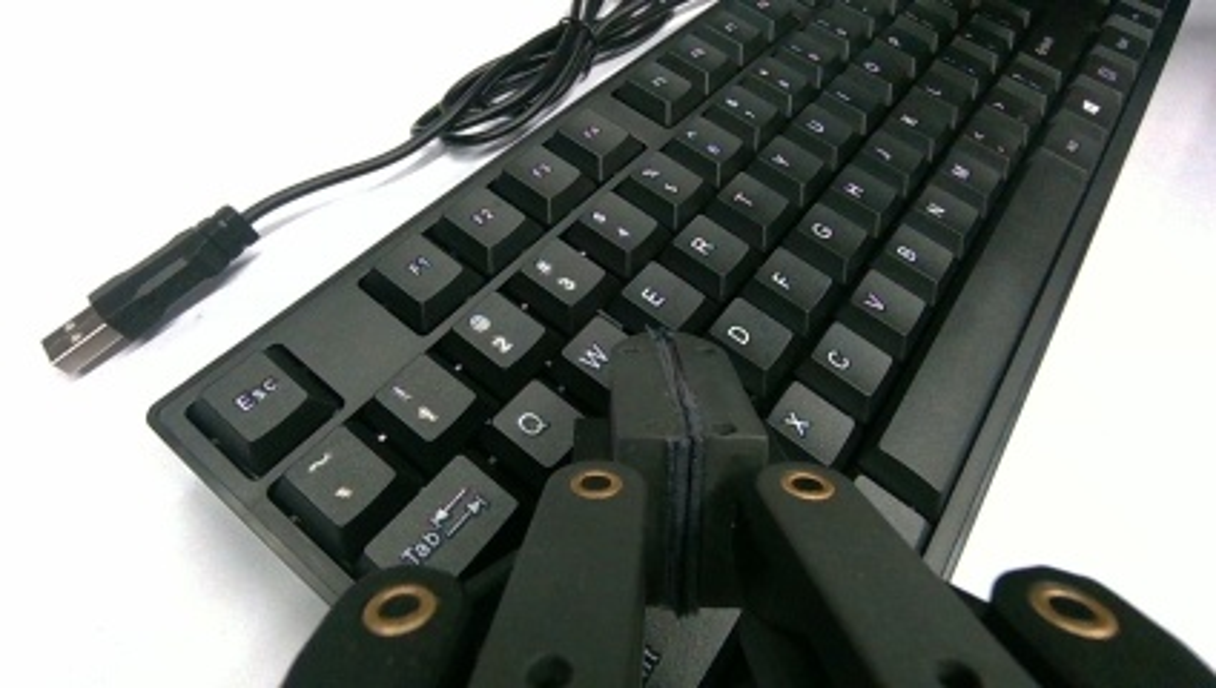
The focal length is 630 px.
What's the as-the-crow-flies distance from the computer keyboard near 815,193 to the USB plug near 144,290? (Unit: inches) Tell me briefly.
About 6.1 inches apart.
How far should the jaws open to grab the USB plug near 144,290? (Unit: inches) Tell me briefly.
My estimate is 0.4 inches.
